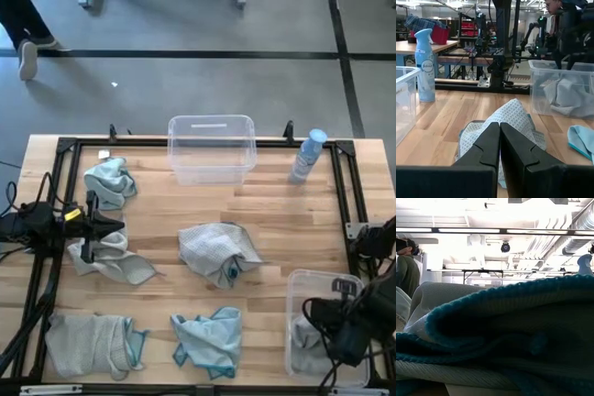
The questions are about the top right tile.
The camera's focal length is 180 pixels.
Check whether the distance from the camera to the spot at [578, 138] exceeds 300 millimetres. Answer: yes
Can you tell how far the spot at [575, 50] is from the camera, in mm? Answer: Along the camera's viewing axis, the spot at [575, 50] is 547 millimetres out.
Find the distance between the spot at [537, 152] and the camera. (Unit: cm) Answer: The estimated depth of the spot at [537, 152] from the camera is 6.9 centimetres.
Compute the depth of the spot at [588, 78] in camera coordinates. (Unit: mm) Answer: The z-distance from the camera to the spot at [588, 78] is 519 millimetres.
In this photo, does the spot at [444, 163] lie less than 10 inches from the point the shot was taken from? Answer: no
